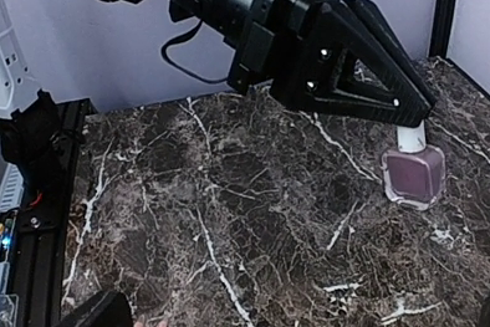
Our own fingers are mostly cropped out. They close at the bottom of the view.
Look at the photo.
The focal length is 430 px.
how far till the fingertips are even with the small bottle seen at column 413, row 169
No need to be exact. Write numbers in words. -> fourteen centimetres
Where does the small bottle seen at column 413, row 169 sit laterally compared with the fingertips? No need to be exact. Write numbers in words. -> right by six centimetres
